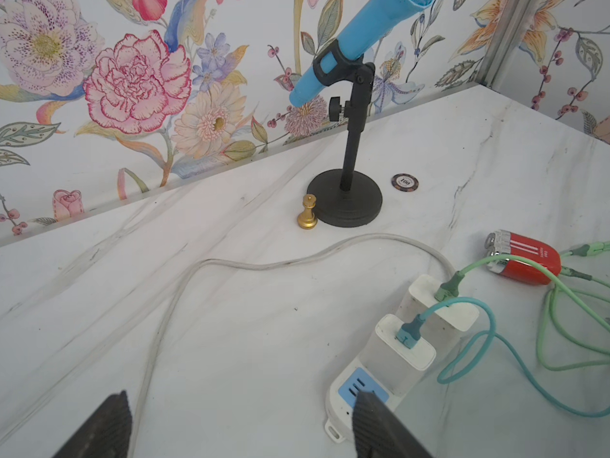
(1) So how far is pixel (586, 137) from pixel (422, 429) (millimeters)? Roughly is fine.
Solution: ~595 millimeters
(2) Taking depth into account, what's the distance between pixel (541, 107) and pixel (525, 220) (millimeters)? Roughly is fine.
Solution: ~400 millimeters
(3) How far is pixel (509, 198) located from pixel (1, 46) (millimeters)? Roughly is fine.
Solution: ~707 millimeters
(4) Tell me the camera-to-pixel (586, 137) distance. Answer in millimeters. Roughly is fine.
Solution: ~666 millimeters
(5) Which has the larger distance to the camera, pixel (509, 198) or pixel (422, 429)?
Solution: Pixel (509, 198)
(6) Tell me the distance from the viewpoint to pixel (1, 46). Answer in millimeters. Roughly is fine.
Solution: ~319 millimeters
